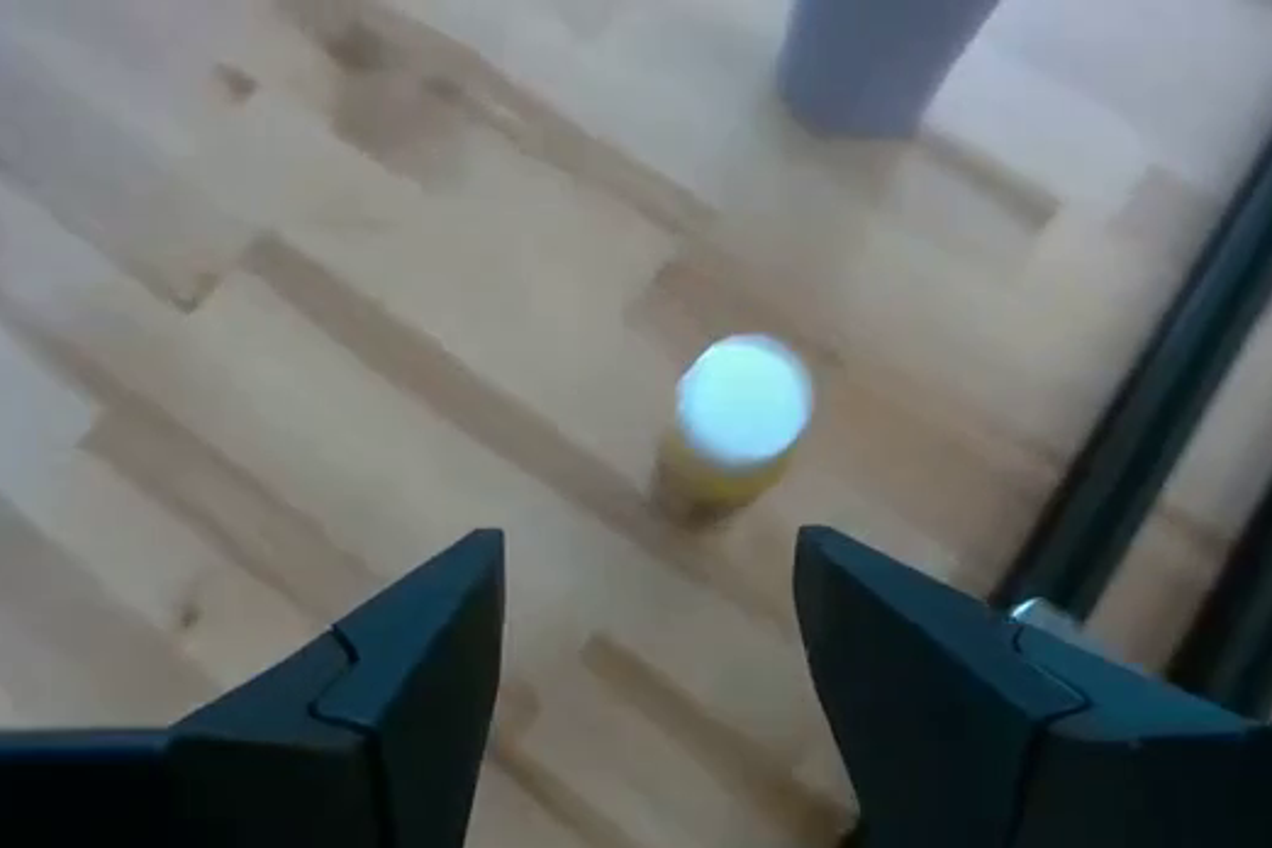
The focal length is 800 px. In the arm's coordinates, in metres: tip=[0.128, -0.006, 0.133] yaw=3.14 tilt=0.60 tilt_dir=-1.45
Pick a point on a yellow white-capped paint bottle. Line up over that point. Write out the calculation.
Yellow white-capped paint bottle: at (746, 388)
Where the gripper would land: (663, 598)
Offset right in the picture ≈ 0.018 m
Offset up in the picture ≈ 0.041 m
Picture right, in the arm's axes = (cos(yaw), sin(yaw)) = (cos(3.14), sin(3.14)) = (-1.000, 0.002)
Picture up, in the arm's axes = (-sin(yaw), cos(yaw)) = (-0.002, -1.000)
Move = offset right × picture right + offset up × picture up = 0.018 × (-1.000, 0.002) + 0.041 × (-0.002, -1.000) = (-0.018, -0.041) m
Goal = tip + move = (0.128, -0.006) + (-0.018, -0.041) = (0.110, -0.047) m
Distance to move = √((-0.018)² + (-0.041)²) = 0.045 m
Already lined up (within 0.02 m)? 0.045 ≥ 0.02, so no
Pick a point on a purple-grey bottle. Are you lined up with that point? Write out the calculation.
Purple-grey bottle: at (871, 49)
Where the gripper would land: (663, 598)
Offset right in the picture ≈ 0.068 m
Offset up in the picture ≈ 0.166 m
Picture right, in the arm's axes = (cos(yaw), sin(yaw)) = (cos(3.14), sin(3.14)) = (-1.000, 0.002)
Picture up, in the arm's axes = (-sin(yaw), cos(yaw)) = (-0.002, -1.000)
Move = offset right × picture right + offset up × picture up = 0.068 × (-1.000, 0.002) + 0.166 × (-0.002, -1.000) = (-0.068, -0.166) m
Goal = tip + move = (0.128, -0.006) + (-0.068, -0.166) = (0.060, -0.172) m
Distance to move = √((-0.068)² + (-0.166)²) = 0.179 m
Lined up (within 0.02 m)? 0.179 ≥ 0.02, so no
